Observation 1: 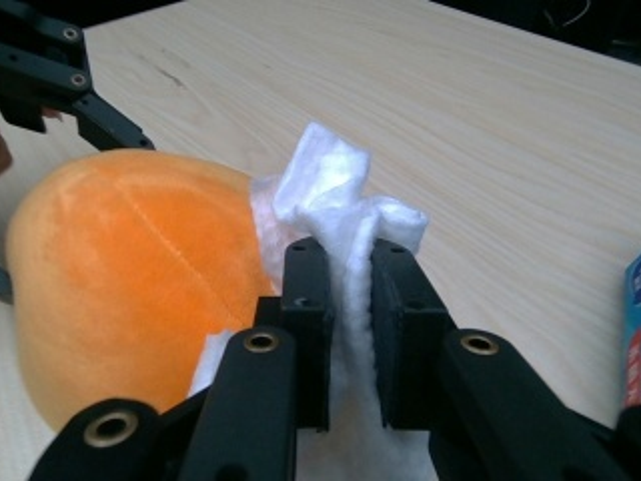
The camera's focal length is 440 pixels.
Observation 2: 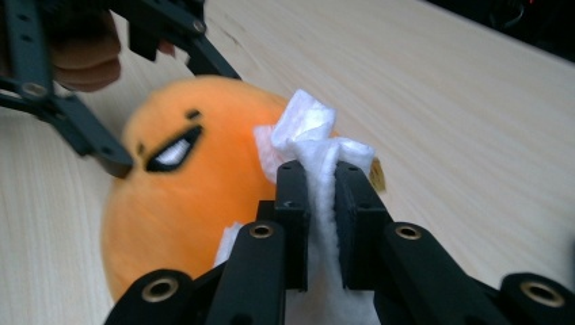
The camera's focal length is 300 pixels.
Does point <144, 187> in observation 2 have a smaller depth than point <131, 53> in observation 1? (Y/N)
Y.
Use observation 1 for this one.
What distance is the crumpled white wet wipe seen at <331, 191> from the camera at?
12.1 cm.
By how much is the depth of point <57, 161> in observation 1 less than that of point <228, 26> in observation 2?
8.6 cm.
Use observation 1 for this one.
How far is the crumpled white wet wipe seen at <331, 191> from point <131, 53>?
42.5 cm.
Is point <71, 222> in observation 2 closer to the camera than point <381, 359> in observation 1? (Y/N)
N.
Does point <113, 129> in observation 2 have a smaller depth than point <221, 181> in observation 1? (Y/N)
N.
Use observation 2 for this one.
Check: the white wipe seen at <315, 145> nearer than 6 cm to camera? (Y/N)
N.
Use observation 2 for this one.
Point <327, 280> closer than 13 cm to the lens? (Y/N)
Y.
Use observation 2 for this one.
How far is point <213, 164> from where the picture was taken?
10.2 cm.
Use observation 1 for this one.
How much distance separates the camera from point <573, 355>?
21.2 cm.
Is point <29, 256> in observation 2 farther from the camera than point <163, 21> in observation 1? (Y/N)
N.
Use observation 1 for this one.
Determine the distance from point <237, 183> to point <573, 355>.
17.8 cm.
